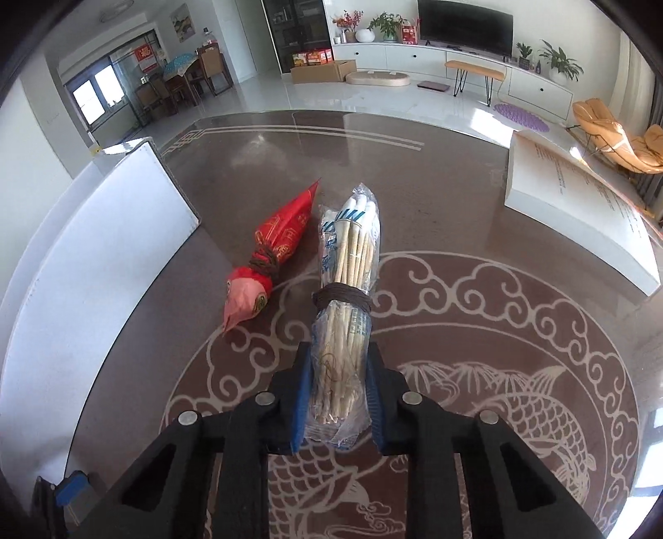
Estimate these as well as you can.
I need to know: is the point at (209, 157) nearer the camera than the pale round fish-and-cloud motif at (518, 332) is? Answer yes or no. No.
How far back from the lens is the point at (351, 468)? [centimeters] 10.4 cm.
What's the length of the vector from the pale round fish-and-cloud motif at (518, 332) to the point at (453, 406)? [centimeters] 6.2 cm.
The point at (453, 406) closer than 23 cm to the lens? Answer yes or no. Yes.
